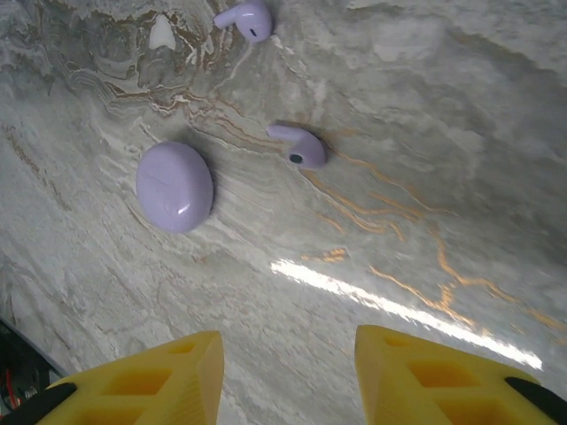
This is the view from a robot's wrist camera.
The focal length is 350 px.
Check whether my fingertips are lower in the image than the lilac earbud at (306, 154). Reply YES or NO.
YES
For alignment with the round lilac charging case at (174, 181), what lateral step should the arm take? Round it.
6 cm to the left
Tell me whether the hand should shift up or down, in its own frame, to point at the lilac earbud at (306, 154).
up
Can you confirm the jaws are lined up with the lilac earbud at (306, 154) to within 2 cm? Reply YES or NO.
NO
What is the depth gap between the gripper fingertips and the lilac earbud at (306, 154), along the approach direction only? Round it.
7 cm
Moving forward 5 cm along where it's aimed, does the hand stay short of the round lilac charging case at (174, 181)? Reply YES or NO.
YES
